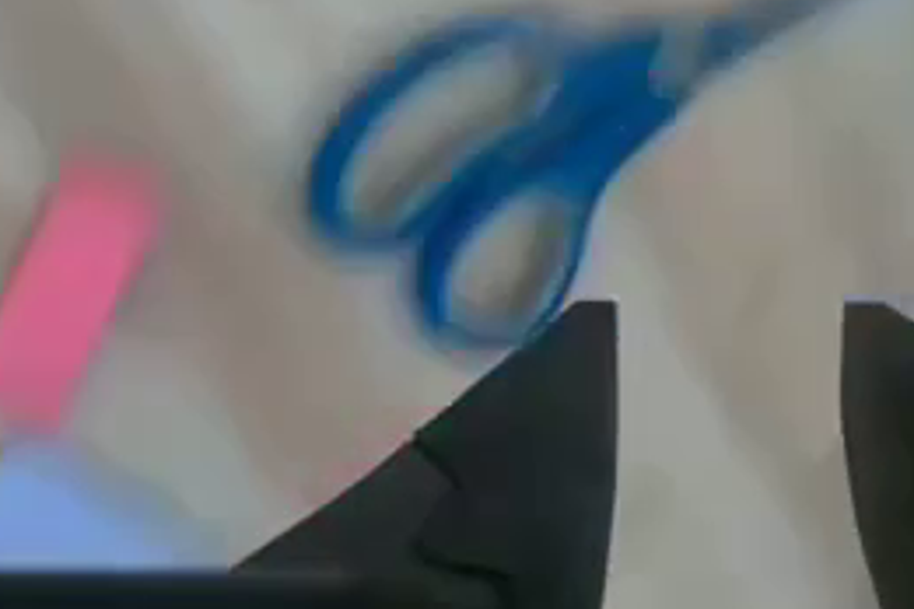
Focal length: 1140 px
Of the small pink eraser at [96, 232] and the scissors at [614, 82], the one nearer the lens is the small pink eraser.
